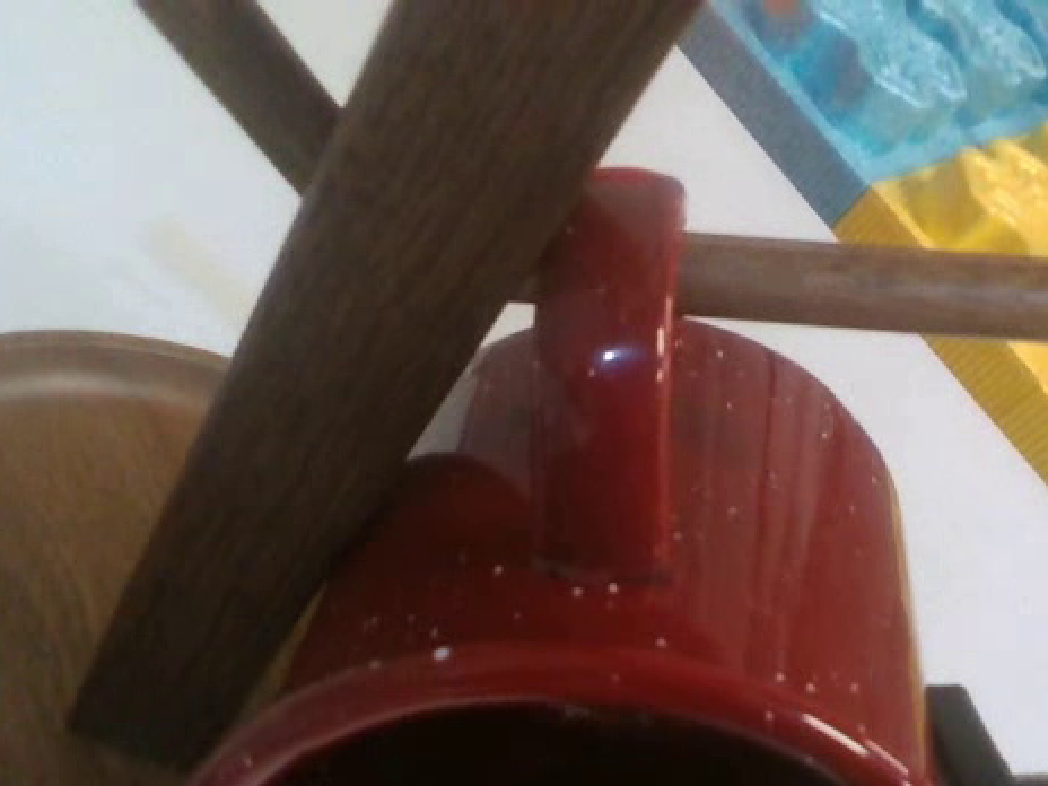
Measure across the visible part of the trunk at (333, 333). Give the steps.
Real size ≈ 2.3 cm
Edge pixels: (263, 291), (443, 399)
Size in the image = √((443 − 263)² + (399 − 291)²) = 210 px
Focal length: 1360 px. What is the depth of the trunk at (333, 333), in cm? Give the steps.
Depth = focal length × real size / size in the image = 1360 × 2.3 / 210 = 14.9 cm
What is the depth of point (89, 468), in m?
0.262
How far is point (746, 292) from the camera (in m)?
0.161
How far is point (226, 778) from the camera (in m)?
0.136
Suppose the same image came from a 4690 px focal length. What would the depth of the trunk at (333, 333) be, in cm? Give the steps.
Depth = focal length × real size / size in the image = 4690 × 2.3 / 210 = 51.4 cm
